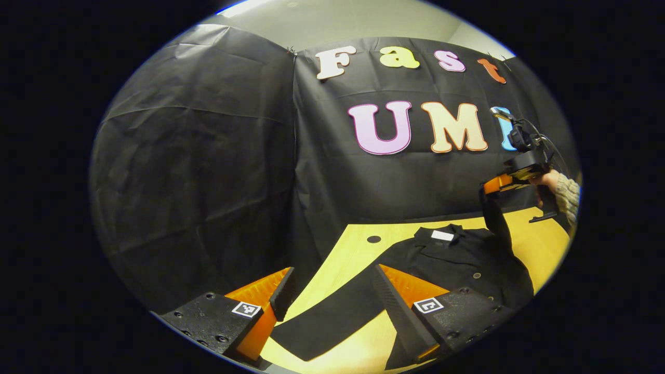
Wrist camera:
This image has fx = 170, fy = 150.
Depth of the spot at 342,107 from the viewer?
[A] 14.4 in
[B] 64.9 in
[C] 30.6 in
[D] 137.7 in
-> C
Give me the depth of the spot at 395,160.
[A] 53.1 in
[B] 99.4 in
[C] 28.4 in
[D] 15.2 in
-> C
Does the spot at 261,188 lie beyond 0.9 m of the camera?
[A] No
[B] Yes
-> A
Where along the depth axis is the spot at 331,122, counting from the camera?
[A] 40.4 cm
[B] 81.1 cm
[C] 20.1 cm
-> B
